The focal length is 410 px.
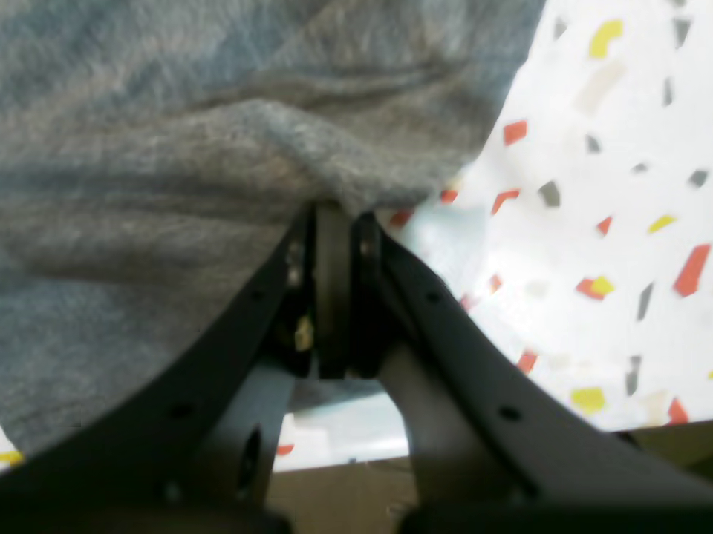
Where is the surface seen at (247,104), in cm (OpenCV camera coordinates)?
(-3.1, -4.7, 11.6)

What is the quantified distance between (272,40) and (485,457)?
0.116 metres

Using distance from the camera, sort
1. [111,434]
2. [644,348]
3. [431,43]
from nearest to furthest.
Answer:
[111,434] < [431,43] < [644,348]

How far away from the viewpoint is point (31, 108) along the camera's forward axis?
11.6cm

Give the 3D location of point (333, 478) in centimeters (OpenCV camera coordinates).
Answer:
(-1.0, 9.1, 17.5)

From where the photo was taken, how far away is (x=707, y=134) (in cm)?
13.3

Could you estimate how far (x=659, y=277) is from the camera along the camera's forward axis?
149 mm

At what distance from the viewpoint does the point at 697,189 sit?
0.139m

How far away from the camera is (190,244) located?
13.0 centimetres

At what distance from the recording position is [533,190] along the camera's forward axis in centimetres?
13.8

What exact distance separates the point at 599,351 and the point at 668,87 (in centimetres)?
9.3

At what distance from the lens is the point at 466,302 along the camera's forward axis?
15.1 cm

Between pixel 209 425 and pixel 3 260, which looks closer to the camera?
pixel 209 425

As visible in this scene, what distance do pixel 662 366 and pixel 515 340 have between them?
0.194 ft

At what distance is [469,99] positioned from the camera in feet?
0.393

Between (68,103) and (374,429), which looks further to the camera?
(374,429)

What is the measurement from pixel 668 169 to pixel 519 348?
3.07 inches
